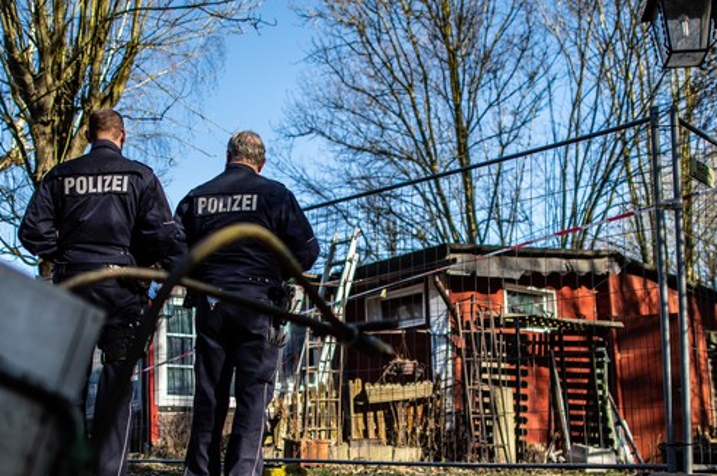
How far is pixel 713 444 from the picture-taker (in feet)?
29.3

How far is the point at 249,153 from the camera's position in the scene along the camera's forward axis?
6.62 m

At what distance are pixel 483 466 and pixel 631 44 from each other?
19761 millimetres

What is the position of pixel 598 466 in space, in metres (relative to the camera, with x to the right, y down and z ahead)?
(1.89, 1.81, 8.21)

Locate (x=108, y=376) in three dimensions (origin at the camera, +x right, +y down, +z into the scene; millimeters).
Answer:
(-1450, 804, 5885)

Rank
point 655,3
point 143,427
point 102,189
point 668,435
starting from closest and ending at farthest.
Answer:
point 102,189 < point 668,435 < point 655,3 < point 143,427

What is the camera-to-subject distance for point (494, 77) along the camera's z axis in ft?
87.8

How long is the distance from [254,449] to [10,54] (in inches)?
265

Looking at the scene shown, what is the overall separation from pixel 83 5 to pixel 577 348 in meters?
8.30

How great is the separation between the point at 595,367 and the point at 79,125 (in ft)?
26.4

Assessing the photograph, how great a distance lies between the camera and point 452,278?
39.3 ft

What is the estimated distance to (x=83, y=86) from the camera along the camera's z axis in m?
11.4

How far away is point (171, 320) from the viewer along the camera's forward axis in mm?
20193

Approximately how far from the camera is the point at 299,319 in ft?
10.9

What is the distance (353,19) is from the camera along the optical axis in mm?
26681

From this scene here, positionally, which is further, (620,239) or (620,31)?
(620,31)

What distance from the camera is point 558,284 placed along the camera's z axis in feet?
46.1

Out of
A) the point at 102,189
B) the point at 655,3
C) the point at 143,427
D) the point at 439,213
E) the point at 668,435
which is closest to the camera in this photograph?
the point at 102,189

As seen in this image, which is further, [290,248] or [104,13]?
[104,13]

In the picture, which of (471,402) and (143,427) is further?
(143,427)

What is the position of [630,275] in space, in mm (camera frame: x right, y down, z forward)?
(2897, 409, 11168)

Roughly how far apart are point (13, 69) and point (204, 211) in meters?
5.69

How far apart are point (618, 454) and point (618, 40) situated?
15.7m
